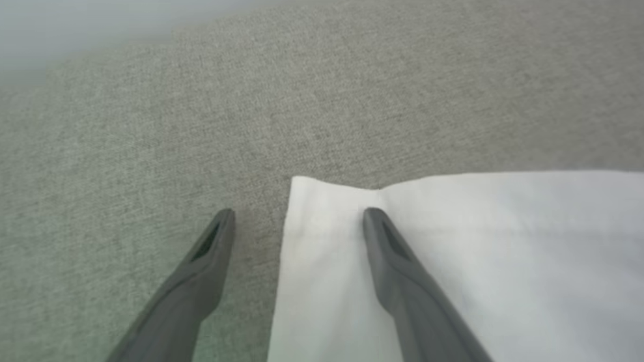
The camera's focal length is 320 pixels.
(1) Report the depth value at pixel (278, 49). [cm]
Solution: about 14.0 centimeters
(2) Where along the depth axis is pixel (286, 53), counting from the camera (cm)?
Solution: about 14.0 centimeters
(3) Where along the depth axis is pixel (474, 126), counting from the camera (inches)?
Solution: about 4.9 inches
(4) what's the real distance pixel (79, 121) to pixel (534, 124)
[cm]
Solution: about 17.7 centimeters
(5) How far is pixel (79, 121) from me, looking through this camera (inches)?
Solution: about 4.6 inches
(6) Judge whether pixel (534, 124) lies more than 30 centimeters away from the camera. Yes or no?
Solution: no
